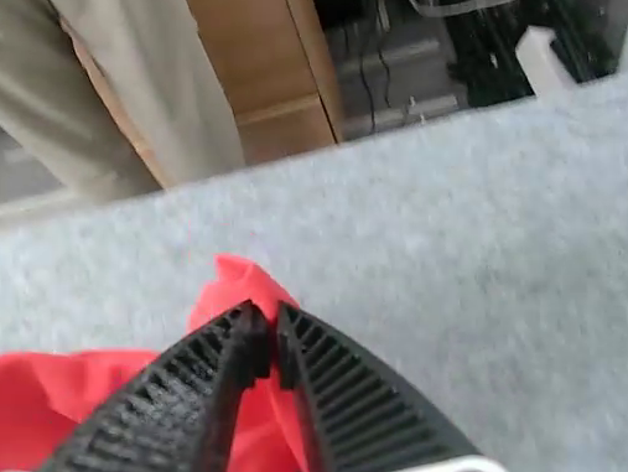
Which is further off, the surface at [14, 217] or the surface at [607, 320]?
the surface at [14, 217]
Give the depth of the surface at [301, 68] relative to the camera. Use mm.
around 1046 mm
Range to the surface at [374, 117] (mm)?
around 1336 mm
